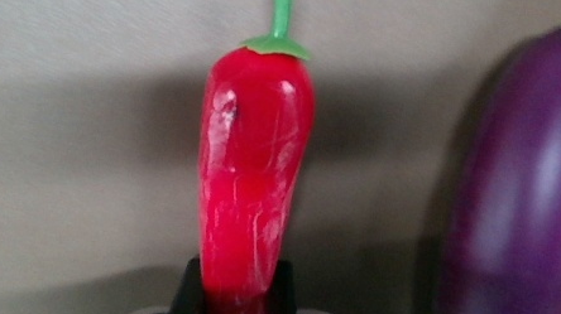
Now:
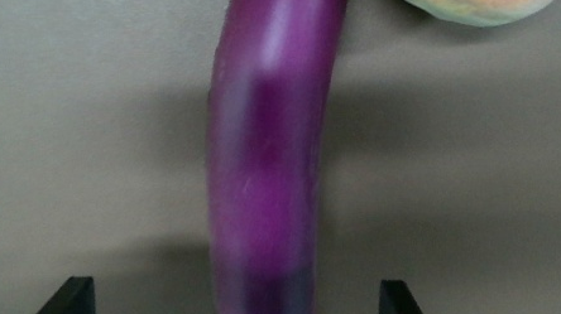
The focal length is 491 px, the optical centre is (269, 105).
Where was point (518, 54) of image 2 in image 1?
out of view
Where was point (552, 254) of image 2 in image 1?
out of view
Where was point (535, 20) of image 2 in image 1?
out of view
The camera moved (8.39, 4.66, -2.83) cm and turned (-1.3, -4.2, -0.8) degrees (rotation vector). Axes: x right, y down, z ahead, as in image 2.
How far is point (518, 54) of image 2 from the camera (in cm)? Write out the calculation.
In image 1: out of view, so can't triangulate
Depth by eye ≈ 19.2 cm
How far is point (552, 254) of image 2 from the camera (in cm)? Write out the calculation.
In image 1: out of view, so can't triangulate
Depth by eye ≈ 20.5 cm
